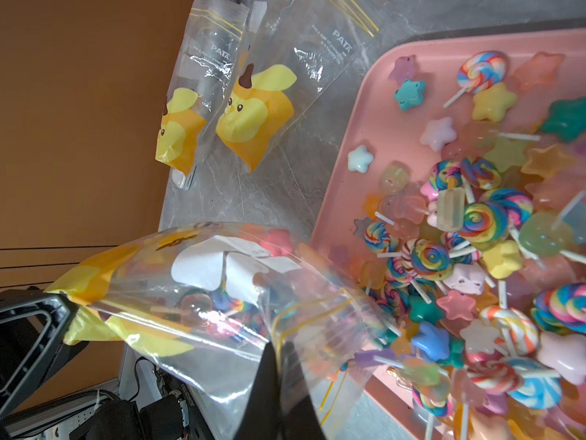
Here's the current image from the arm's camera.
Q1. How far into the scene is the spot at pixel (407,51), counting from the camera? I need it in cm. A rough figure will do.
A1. Maybe 21 cm.

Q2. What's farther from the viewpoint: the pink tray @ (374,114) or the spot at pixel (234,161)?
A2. The spot at pixel (234,161).

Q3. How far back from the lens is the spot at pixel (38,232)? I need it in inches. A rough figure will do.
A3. About 17 in.

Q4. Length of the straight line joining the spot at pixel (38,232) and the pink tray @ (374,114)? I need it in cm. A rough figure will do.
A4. Close to 59 cm.

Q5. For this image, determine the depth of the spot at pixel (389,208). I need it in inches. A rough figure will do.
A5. Somewhere near 8 in.

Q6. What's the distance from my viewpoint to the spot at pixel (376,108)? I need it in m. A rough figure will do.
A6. I'd estimate 0.23 m.

